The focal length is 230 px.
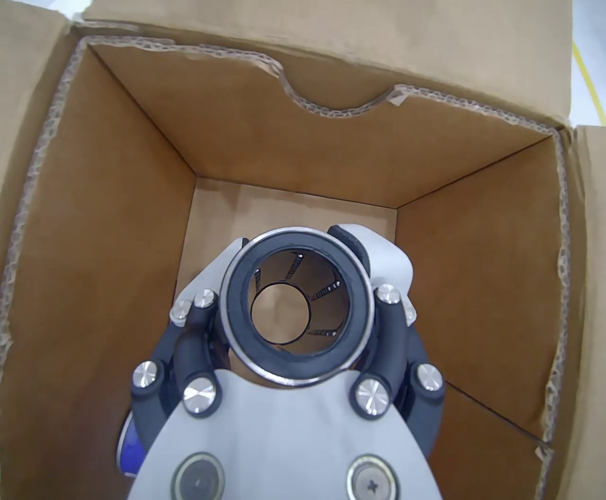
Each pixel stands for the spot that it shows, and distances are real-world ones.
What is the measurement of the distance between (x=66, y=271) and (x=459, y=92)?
196 mm

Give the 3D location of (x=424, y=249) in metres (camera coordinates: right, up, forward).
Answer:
(0.114, -0.007, 0.194)

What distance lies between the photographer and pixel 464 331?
0.14 m

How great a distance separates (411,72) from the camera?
0.301 ft

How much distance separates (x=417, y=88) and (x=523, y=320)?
0.12 meters

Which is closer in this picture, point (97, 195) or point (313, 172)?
point (97, 195)

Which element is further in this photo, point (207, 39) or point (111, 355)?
point (111, 355)

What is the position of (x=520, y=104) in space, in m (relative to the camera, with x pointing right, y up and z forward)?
(0.107, 0.065, 0.095)

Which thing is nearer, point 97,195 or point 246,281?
point 246,281

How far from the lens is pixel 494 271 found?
0.12 meters

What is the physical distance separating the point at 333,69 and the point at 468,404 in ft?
0.64

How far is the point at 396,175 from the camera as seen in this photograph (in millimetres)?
172

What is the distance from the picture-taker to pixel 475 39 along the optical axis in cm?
9.2

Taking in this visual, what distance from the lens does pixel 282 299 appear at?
0.22 m

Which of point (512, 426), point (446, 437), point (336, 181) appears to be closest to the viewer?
point (512, 426)

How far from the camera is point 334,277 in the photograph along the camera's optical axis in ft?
0.28

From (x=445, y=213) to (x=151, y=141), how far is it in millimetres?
220

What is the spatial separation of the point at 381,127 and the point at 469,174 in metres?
0.08

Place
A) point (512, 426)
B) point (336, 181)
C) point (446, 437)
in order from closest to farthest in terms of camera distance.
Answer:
point (512, 426)
point (446, 437)
point (336, 181)

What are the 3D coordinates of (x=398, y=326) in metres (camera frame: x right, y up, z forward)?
(0.034, -0.028, 0.073)

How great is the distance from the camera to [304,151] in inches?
6.34

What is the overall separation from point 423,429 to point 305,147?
6.06 inches

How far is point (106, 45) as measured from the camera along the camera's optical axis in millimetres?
87
